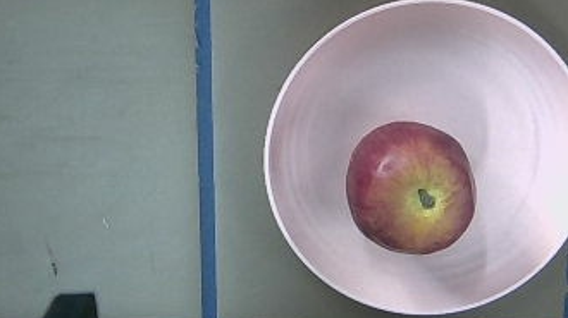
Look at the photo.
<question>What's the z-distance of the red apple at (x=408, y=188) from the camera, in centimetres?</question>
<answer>43.6 cm.</answer>
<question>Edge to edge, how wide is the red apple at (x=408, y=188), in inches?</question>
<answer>2.8 in.</answer>
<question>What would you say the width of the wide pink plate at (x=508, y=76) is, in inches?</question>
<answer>7.6 in.</answer>
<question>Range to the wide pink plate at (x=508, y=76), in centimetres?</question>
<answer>48.5 cm.</answer>
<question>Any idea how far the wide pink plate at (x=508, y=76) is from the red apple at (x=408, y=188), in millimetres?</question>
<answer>105 mm.</answer>
